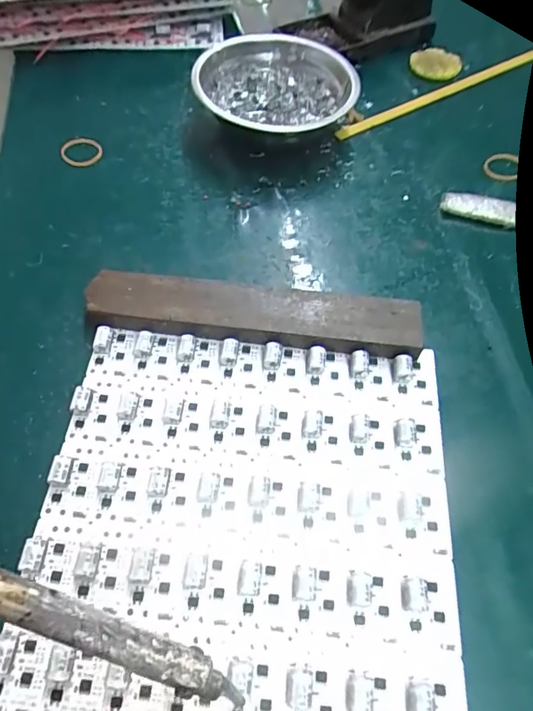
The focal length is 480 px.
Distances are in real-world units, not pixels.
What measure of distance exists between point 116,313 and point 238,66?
238 mm

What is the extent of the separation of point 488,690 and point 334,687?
0.068m

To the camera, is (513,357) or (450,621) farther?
(513,357)

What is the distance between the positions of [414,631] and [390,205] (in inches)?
10.62

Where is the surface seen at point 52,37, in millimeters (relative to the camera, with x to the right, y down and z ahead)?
(-207, -307, 462)

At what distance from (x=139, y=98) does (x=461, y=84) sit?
11.23 inches

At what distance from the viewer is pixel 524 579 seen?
229 millimetres

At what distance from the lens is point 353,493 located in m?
0.246

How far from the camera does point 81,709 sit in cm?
19.9

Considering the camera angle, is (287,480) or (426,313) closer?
(287,480)

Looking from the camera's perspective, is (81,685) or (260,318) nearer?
(81,685)

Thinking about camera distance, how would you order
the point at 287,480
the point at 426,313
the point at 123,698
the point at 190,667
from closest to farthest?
1. the point at 190,667
2. the point at 123,698
3. the point at 287,480
4. the point at 426,313

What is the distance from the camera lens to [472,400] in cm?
27.7

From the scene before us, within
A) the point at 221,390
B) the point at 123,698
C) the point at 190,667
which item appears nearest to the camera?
the point at 190,667

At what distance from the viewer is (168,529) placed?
23.7cm

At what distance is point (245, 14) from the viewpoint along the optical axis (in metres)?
0.497

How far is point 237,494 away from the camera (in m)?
0.245

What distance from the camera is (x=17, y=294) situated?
312 mm

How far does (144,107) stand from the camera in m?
0.410

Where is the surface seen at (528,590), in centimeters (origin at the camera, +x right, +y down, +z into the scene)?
(12.5, 11.2, 22.7)

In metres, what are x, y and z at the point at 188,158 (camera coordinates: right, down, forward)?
(-0.062, -0.156, 0.378)

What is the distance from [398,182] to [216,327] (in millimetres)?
193

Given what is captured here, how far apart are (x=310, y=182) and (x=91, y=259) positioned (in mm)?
169
